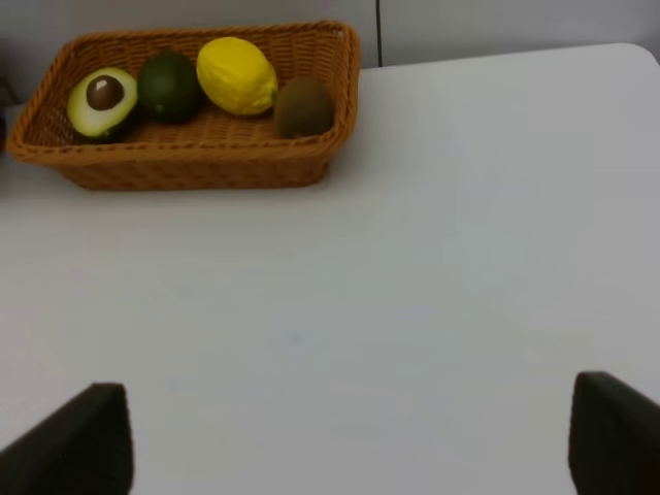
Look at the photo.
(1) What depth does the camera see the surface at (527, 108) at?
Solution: Approx. 59.5 cm
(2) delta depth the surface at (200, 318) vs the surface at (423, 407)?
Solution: Approx. 6.9 cm
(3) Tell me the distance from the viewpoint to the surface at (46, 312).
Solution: Approx. 49.3 cm
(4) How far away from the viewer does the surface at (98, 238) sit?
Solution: Approx. 54.3 cm
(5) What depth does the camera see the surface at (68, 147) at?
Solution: Approx. 52.2 cm
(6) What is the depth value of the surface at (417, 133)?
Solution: Approx. 59.0 cm
